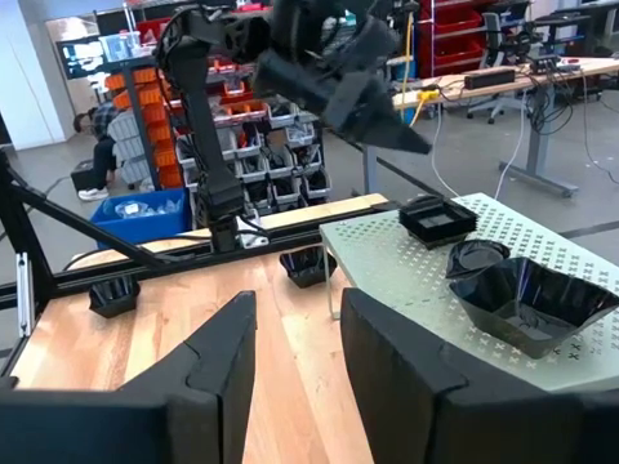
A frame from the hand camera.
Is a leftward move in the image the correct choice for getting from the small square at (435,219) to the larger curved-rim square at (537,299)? No.
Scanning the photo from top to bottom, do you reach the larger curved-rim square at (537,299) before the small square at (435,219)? No.
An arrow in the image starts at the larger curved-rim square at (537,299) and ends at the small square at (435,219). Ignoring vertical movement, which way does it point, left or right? Left.
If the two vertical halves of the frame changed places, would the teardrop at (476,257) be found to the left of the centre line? Yes.
